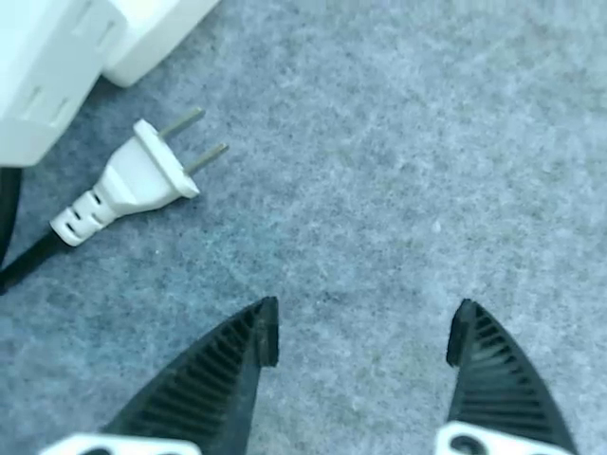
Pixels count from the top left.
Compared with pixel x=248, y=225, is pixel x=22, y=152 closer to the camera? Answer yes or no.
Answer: Yes
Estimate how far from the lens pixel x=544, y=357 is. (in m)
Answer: Somewhere near 0.137 m.
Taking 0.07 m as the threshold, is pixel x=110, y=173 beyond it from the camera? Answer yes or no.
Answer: Yes
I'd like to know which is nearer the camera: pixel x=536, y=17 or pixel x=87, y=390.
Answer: I'd say pixel x=87, y=390.
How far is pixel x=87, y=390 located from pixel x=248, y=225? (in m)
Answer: The distance is about 0.065 m.
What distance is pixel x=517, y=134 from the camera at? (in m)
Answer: Roughly 0.140 m from the viewpoint.
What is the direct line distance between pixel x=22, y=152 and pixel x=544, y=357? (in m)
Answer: Best guess: 0.156 m.
